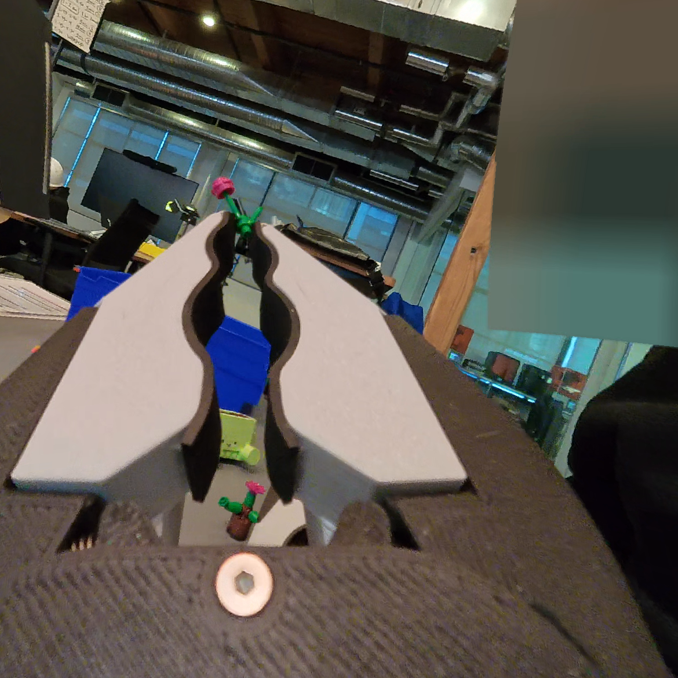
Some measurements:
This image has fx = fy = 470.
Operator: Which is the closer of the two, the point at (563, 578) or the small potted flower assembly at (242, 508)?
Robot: The point at (563, 578).
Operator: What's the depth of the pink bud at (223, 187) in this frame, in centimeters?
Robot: 14.7 cm.
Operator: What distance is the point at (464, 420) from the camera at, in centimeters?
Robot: 8.1 cm.
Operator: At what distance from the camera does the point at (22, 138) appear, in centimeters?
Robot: 49.0 cm.
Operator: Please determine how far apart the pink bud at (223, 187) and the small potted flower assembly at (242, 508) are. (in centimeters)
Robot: 26.8 cm.
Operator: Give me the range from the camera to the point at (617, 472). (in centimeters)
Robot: 35.3 cm.
